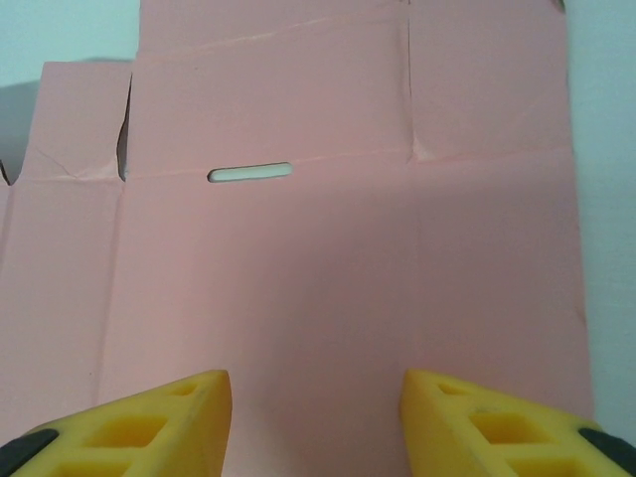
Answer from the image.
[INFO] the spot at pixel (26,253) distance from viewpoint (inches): 5.7
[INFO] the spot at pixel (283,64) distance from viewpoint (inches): 4.9
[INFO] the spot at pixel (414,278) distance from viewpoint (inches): 3.7
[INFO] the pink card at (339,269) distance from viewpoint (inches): 4.0
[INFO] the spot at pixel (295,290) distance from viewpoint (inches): 4.1
